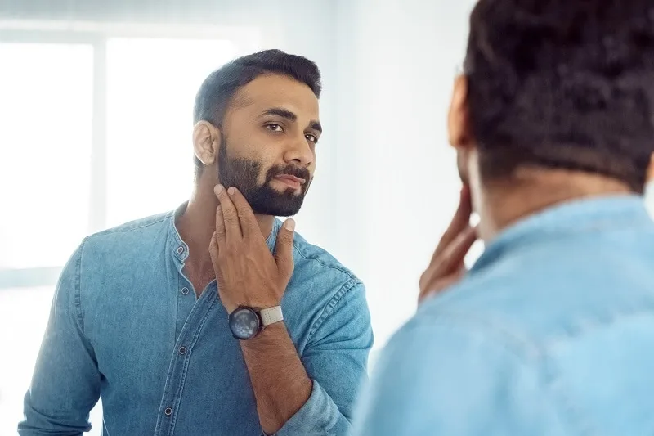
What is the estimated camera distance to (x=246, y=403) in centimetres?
103

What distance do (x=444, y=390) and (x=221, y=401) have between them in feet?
2.40

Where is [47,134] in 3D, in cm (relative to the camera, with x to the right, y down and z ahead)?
(-77, -23, 170)

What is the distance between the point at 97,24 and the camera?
1.68 meters

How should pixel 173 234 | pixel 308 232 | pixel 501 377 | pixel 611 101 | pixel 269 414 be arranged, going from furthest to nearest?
pixel 308 232 → pixel 173 234 → pixel 269 414 → pixel 611 101 → pixel 501 377

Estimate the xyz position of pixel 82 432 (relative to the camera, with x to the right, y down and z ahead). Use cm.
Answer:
(-44, 38, 110)

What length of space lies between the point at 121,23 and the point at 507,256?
154 cm

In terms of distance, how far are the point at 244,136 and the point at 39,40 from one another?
91 cm

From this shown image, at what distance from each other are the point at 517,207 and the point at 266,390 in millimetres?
611

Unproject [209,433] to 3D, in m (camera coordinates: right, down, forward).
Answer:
(-0.19, 0.36, 1.02)

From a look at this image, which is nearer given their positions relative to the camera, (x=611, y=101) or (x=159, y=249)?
(x=611, y=101)

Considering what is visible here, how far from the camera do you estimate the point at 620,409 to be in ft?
1.23

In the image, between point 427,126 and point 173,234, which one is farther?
point 427,126

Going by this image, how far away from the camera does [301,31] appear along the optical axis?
1621 mm

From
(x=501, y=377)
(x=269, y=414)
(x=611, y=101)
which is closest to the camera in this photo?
(x=501, y=377)

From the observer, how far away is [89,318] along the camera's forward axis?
1.08 meters

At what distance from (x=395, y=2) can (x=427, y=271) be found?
1115 millimetres

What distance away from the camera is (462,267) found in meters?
0.71

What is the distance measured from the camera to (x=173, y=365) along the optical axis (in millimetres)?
1038

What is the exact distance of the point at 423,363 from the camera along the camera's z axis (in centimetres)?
37

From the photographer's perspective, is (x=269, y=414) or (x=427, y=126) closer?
(x=269, y=414)

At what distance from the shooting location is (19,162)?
1659 millimetres

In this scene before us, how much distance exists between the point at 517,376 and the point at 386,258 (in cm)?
128
